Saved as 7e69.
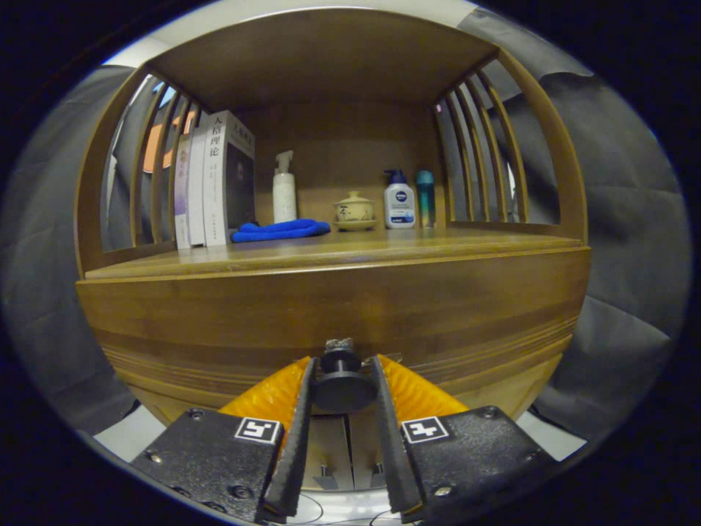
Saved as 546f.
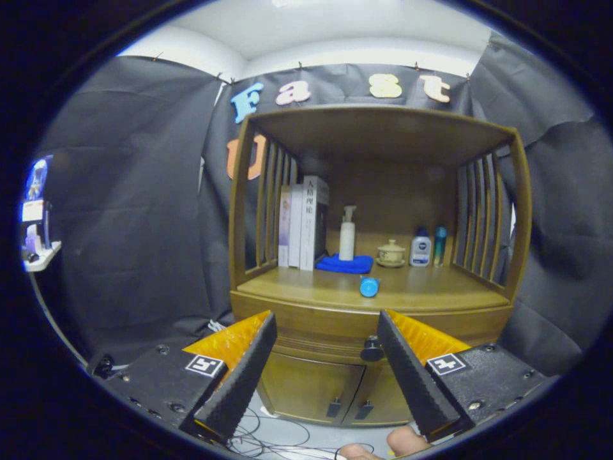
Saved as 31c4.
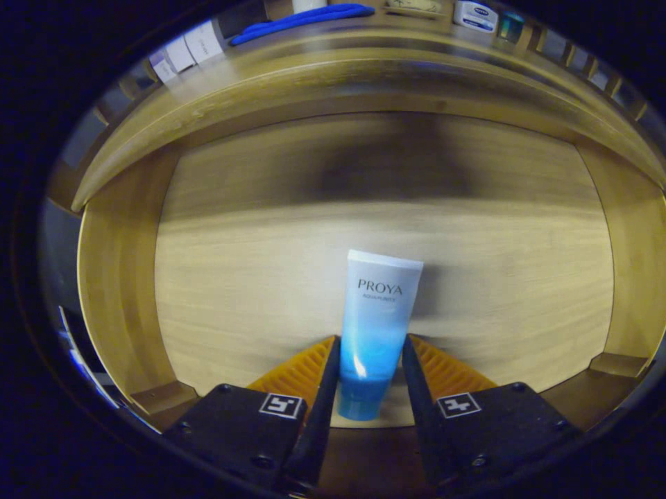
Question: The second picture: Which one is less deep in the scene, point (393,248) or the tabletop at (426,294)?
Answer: tabletop at (426,294)

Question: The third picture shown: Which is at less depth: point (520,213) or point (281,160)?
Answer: point (520,213)

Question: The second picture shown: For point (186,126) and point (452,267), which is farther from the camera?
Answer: point (186,126)

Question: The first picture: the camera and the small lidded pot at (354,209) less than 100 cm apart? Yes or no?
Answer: yes

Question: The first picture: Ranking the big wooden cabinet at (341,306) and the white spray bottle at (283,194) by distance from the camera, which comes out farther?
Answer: white spray bottle

